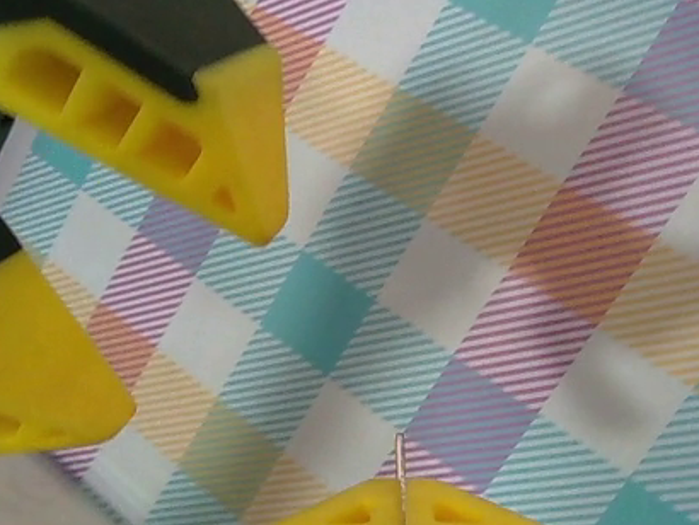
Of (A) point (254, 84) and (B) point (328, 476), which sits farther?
(B) point (328, 476)

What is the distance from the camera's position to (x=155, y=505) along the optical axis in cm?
70.4

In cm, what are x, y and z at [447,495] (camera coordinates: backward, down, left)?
(-8.5, 3.0, -1.3)

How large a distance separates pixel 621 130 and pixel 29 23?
1.726 feet

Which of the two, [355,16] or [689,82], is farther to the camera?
[355,16]

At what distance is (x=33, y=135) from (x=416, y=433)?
0.544 meters

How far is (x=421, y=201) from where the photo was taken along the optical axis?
60.9 centimetres

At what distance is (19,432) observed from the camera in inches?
6.89

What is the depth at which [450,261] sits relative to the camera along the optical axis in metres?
0.597

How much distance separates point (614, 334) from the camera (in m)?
0.545

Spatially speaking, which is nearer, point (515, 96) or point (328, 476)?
point (515, 96)

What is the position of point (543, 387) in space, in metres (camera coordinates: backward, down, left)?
(-0.565, 0.108, -0.167)

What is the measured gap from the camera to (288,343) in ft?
2.144

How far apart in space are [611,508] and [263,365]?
34.1 cm

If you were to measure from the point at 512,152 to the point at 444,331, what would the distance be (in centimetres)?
17.0

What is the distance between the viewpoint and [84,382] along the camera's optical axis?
0.608ft

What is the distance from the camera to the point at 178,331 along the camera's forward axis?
70.0 cm
